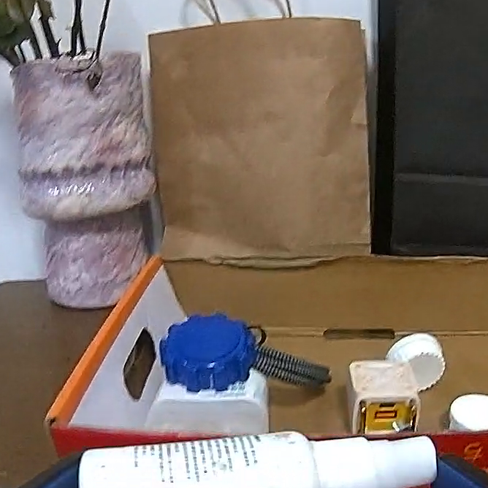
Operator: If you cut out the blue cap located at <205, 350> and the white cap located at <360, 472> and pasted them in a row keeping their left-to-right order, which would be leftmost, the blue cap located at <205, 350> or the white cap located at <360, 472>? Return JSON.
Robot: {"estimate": "the blue cap"}
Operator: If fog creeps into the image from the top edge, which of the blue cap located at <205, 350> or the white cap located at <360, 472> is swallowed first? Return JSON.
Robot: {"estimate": "the blue cap"}
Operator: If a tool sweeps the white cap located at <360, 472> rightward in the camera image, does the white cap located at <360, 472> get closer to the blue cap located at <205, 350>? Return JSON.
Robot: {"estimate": "no"}
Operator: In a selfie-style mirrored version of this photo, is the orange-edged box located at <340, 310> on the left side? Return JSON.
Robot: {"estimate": "yes"}
